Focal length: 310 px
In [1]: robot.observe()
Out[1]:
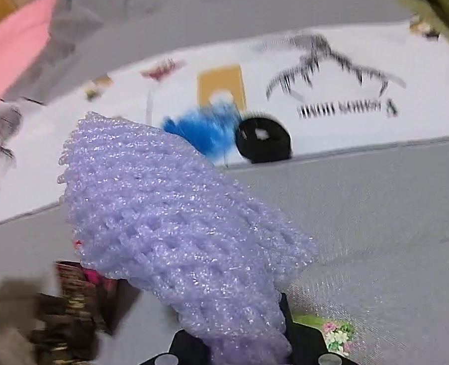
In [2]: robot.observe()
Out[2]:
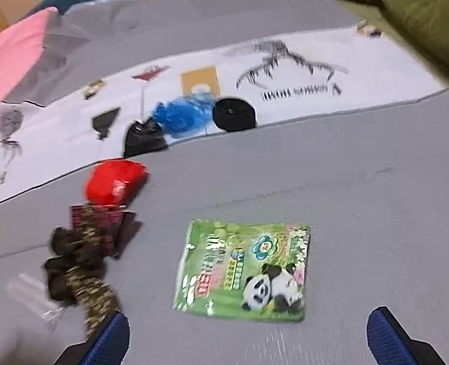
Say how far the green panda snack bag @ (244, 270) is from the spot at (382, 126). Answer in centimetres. approx 26.5cm
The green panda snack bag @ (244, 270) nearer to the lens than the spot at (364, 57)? Yes
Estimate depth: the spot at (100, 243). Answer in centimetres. About 29.7cm from the camera.
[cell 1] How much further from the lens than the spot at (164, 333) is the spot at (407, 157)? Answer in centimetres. I'd say 5.4cm.
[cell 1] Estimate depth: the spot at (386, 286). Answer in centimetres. I'd say 20.3cm.
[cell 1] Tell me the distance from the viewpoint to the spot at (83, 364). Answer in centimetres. About 20.1cm from the camera.
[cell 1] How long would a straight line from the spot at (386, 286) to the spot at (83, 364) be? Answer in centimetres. About 25.6cm.
